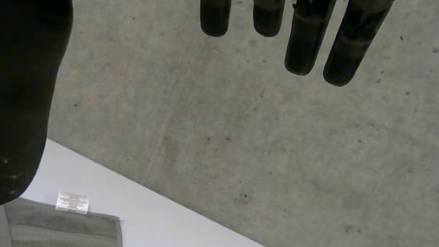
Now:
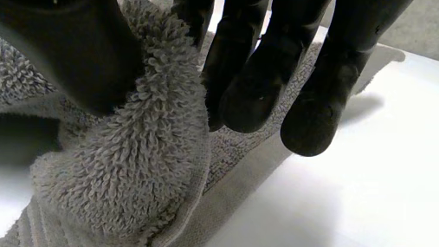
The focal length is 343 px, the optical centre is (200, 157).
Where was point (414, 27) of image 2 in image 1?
[257, 222]
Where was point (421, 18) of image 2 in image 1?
[262, 216]
